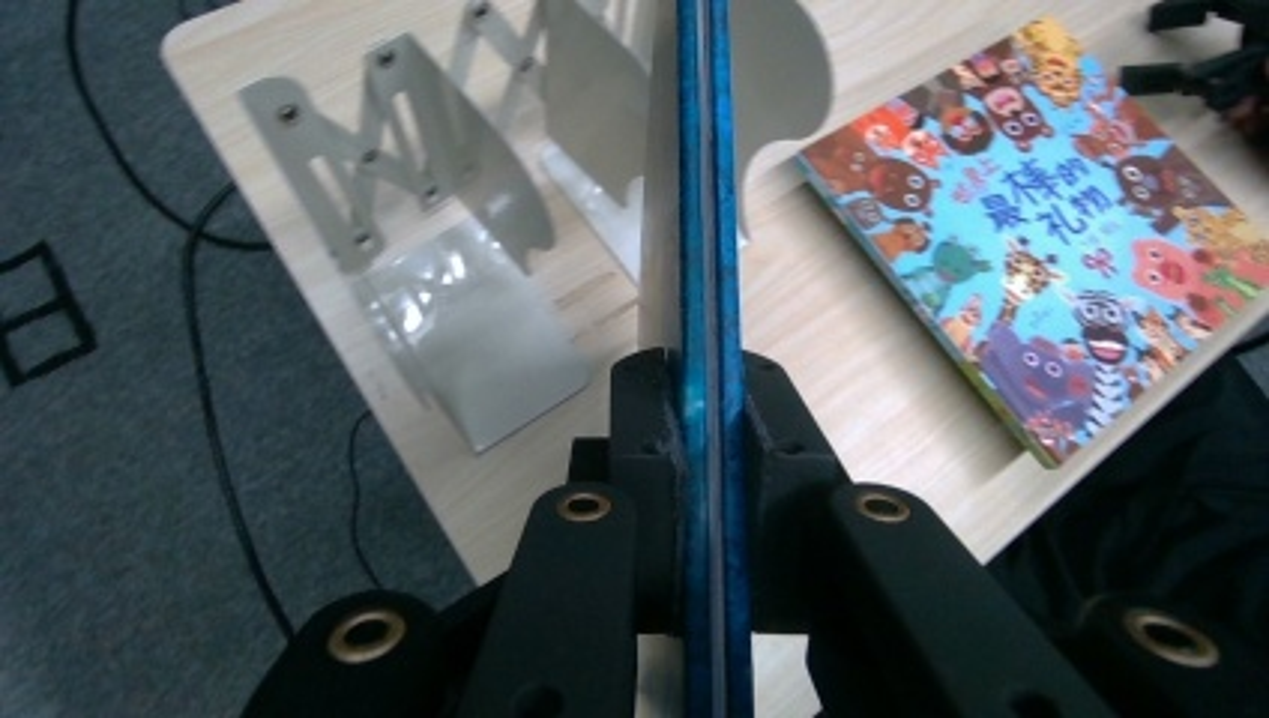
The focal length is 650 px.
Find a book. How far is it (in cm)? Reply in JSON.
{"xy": [1069, 252], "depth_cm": 44.0}
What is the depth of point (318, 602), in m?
0.937
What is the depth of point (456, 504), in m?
0.379
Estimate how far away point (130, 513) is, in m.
0.943
